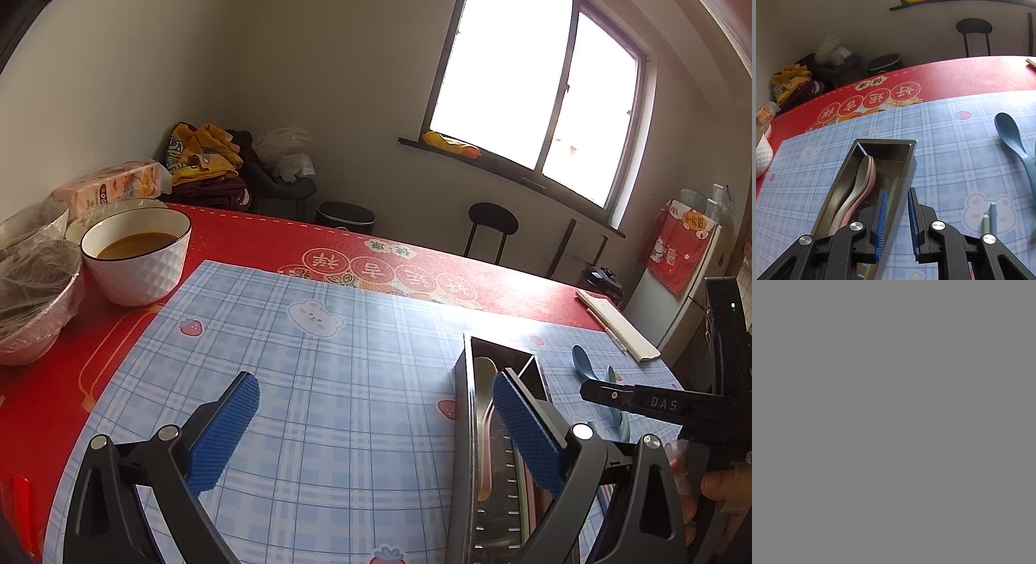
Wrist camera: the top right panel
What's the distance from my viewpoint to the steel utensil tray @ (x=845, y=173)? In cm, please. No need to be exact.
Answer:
roughly 21cm
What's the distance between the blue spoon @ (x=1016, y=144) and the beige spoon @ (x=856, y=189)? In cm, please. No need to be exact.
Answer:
roughly 23cm
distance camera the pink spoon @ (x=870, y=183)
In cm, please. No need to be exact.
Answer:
roughly 20cm
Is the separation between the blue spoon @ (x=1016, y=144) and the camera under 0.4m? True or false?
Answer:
true
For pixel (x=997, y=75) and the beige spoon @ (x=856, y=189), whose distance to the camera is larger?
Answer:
pixel (x=997, y=75)
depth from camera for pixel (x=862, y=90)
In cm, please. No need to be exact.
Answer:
roughly 46cm
